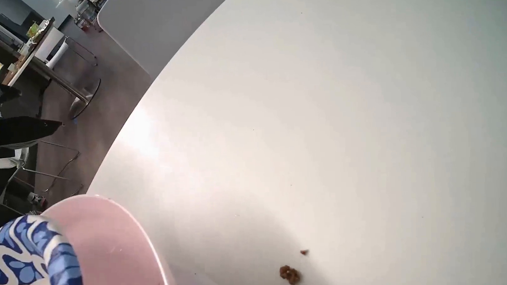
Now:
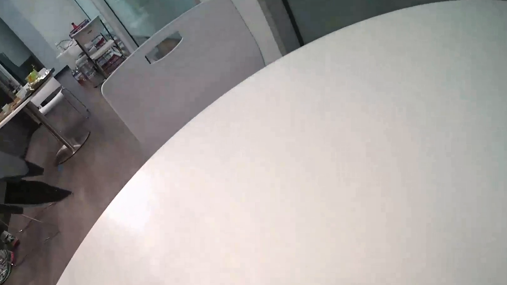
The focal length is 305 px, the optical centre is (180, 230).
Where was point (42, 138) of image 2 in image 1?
[54, 93]
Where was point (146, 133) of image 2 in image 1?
[151, 58]
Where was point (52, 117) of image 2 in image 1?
[60, 70]
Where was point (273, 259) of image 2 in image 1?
[321, 171]
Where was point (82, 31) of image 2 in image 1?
out of view
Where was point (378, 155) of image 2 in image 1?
[442, 25]
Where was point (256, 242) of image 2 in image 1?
[294, 152]
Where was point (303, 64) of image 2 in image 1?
out of view
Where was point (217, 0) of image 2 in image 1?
out of view
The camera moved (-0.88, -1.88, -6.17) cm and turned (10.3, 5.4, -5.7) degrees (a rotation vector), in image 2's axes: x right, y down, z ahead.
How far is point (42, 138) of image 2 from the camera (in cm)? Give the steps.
In image 1: (54, 93)
Lens distortion: too large to triangulate
Depth ≈ 476.6 cm
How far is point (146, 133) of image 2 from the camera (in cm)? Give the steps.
In image 1: (151, 58)
Lens distortion: too large to triangulate
Depth ≈ 89.4 cm
